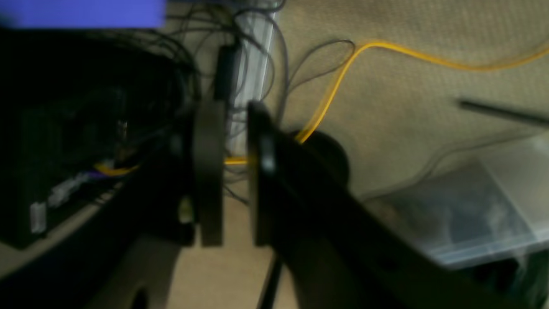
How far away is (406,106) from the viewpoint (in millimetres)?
729

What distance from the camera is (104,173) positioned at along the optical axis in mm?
572

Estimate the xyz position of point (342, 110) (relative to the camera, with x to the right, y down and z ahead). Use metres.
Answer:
(0.142, -0.095, 0.756)

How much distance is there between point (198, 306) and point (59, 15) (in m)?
1.088

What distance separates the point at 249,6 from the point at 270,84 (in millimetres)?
168

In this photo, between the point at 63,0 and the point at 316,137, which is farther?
the point at 316,137

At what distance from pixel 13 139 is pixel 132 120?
0.237m

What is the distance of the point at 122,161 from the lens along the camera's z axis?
621 millimetres

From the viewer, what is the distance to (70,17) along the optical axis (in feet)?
0.562

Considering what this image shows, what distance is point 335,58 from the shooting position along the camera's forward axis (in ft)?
2.362

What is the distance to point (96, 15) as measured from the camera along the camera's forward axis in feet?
0.619

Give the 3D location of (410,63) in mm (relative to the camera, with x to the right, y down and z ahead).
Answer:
(262, -179, 700)

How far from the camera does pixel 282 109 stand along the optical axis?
2.547ft

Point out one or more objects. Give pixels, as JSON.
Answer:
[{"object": "yellow cable", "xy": [378, 45]}]

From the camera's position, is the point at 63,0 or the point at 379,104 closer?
the point at 63,0

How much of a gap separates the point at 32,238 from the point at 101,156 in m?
0.162

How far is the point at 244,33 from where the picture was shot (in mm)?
708

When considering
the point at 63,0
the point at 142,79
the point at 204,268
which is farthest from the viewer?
the point at 204,268
